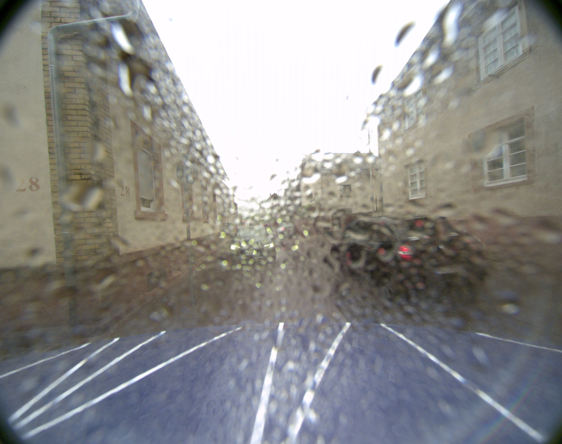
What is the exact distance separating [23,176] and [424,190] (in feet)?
34.6

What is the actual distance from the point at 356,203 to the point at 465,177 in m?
15.5

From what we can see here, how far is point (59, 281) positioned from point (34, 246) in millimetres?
658

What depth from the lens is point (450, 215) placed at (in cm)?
651

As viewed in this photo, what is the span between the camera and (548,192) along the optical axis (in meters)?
4.30

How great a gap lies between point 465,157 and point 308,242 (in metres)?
9.58

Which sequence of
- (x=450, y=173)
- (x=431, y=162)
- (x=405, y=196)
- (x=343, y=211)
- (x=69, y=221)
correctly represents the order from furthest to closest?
(x=343, y=211) → (x=405, y=196) → (x=431, y=162) → (x=450, y=173) → (x=69, y=221)

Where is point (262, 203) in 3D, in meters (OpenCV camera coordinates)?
(-7.47, -7.58, 73.18)

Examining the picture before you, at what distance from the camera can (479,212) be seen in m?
5.66

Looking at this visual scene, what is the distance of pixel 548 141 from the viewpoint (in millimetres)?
4244

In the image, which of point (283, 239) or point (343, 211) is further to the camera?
point (343, 211)

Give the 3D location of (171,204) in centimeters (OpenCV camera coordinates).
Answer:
(-342, -60, 611)

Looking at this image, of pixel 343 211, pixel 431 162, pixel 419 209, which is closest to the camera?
pixel 431 162

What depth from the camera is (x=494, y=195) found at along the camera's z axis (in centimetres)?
528

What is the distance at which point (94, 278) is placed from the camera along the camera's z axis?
9.55 feet

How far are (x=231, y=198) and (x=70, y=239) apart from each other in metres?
24.9

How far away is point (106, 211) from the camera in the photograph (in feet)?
10.8

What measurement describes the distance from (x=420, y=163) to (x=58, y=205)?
33.0ft

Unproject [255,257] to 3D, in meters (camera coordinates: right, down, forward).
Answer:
(-0.94, 1.18, 7.02)

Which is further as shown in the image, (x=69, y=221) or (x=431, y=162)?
(x=431, y=162)

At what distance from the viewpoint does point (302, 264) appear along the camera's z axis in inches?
305

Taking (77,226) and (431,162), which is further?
(431,162)

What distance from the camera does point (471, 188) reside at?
5.86 meters
